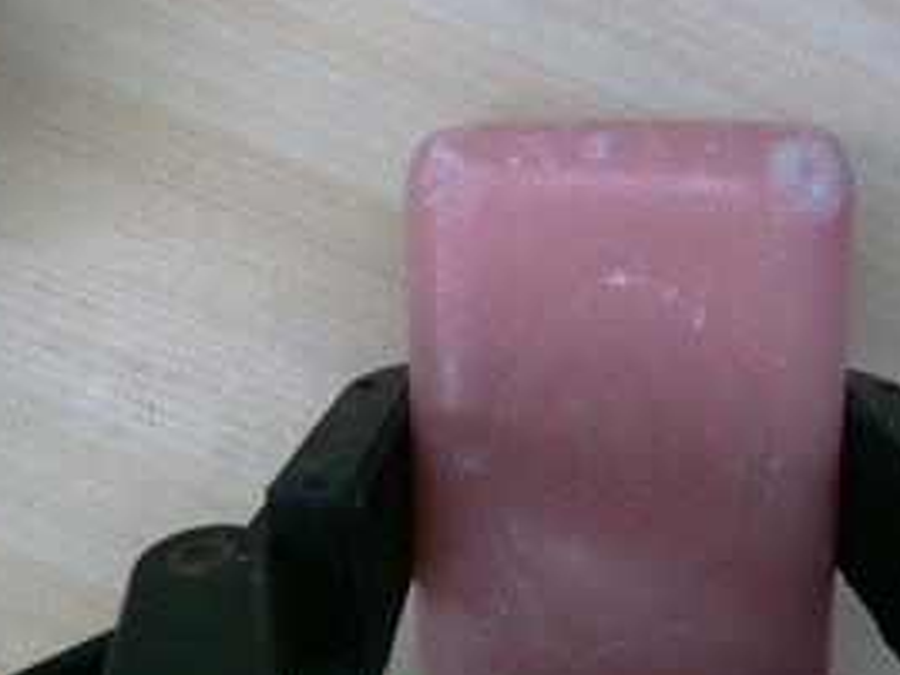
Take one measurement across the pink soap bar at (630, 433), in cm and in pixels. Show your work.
Actual size ≈ 4.8 cm
Edge pixels: (414, 433), (837, 433)
Size in the image = 837 - 414 = 423 px
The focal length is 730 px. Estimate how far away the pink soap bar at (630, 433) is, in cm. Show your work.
Distance = focal length · actual size / size in the image = 730 · 4.8 / 423 = 8.3 cm
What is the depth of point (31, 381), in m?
0.125
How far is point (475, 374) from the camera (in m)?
0.081
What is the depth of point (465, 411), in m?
0.082
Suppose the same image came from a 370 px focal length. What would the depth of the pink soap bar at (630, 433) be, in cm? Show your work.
Distance = focal length · actual size / size in the image = 370 · 4.8 / 423 = 4.2 cm
